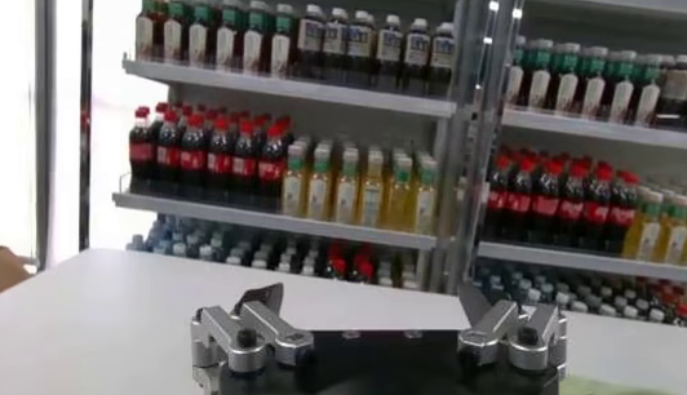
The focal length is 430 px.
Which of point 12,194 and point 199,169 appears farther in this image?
point 12,194

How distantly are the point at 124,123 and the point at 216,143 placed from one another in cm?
84.7

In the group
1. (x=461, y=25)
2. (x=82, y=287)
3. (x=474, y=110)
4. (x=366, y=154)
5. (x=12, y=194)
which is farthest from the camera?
(x=12, y=194)

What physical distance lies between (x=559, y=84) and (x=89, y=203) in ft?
4.183

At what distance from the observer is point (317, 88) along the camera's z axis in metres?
1.094

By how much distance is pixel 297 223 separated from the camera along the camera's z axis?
1154 mm

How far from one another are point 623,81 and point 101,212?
1990 mm

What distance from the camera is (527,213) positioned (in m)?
1.171

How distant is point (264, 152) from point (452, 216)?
52.3cm

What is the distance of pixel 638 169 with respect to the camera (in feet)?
4.773

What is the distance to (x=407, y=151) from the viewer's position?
1.246 metres

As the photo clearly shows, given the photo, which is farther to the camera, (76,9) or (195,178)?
(76,9)

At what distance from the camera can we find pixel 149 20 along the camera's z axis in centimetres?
110.4

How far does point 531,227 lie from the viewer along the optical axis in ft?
3.831

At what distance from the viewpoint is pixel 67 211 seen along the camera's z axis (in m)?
1.895

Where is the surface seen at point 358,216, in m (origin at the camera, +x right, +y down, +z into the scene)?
(0.042, 0.051, 1.180)

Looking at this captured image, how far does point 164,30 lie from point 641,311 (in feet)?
5.130

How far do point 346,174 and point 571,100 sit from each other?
0.636 m

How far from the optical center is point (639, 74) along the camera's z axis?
110.6 centimetres

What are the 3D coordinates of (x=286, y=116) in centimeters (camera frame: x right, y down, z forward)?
(-18.1, -25.5, 133.6)

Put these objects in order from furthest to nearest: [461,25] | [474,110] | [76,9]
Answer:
[76,9]
[461,25]
[474,110]

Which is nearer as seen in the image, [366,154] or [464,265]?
[464,265]

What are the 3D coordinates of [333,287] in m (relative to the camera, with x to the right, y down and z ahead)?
(-0.014, 0.129, 0.616)
